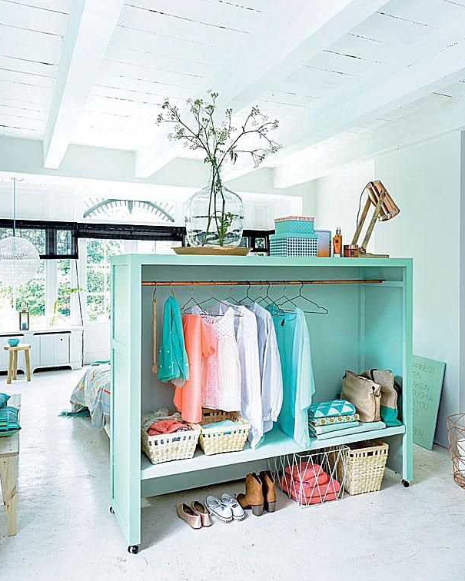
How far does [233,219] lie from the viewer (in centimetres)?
281

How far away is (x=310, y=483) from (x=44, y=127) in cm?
348

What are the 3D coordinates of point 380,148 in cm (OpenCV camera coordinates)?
(130, -124, 444)

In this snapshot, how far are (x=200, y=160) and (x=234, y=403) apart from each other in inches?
131

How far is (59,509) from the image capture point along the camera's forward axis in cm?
293

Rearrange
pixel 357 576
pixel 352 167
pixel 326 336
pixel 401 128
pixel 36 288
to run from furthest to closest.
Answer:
1. pixel 36 288
2. pixel 352 167
3. pixel 401 128
4. pixel 326 336
5. pixel 357 576

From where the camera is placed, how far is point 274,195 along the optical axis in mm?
6003

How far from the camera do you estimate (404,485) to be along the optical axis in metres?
3.23

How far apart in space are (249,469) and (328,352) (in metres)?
0.95

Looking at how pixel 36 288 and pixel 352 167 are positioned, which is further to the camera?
pixel 36 288

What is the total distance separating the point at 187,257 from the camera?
8.44 ft

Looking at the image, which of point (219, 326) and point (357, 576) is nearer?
point (357, 576)

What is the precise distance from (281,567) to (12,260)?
5.02m

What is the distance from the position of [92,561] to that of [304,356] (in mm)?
1499

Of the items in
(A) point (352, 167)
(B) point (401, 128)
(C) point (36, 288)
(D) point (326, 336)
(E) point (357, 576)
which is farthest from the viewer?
(C) point (36, 288)

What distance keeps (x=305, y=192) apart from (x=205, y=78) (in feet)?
11.0

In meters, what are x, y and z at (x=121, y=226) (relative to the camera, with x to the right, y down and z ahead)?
(-1.58, -0.92, 7.26)

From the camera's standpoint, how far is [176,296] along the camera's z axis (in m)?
3.02

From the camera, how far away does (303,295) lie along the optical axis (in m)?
3.40

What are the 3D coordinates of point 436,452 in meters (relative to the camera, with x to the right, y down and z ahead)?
(1.55, 1.23, 3.86)

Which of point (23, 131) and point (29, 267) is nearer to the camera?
point (23, 131)

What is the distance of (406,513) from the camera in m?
2.87

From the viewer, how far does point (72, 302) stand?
7.20 metres
